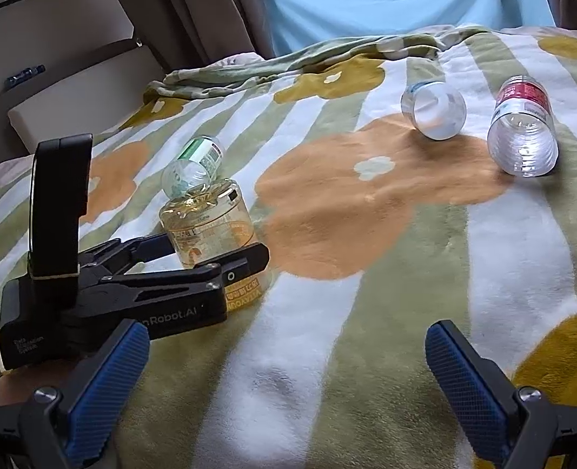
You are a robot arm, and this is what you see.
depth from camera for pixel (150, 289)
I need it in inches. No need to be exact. 6 in, roughly.
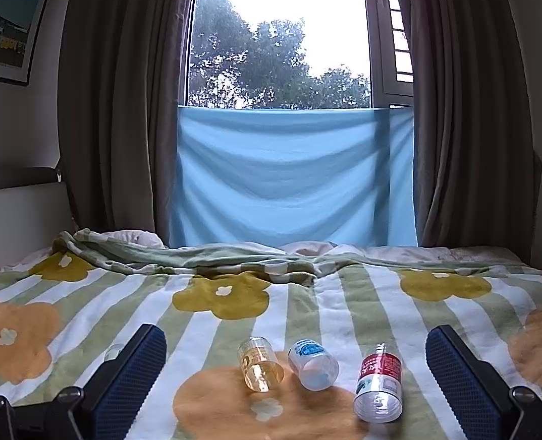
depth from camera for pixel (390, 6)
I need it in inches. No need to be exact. 45 in, roughly.
